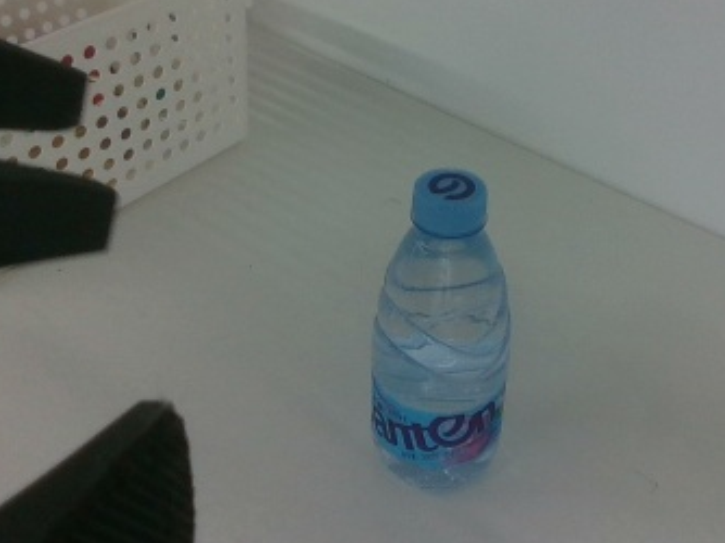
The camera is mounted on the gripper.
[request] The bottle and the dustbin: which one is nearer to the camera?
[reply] The bottle
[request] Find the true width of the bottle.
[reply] Approximately 61 mm
